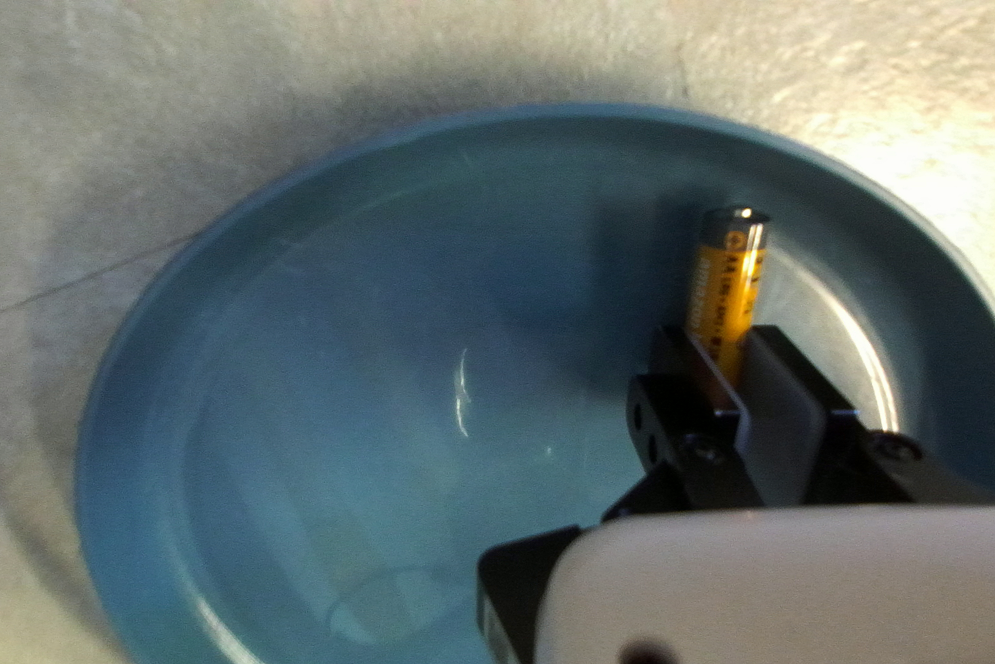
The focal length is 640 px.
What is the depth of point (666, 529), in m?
0.08
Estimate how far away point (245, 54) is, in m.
0.14
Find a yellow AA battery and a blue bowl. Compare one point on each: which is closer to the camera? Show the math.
Yellow AA battery: pixel (727, 277), depth ≈ 13.9 cm
Blue bowl: pixel (154, 388), depth ≈ 17.0 cm
Comparison: 13.9 < 17.0
Closer: yellow AA battery
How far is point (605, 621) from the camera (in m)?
0.07
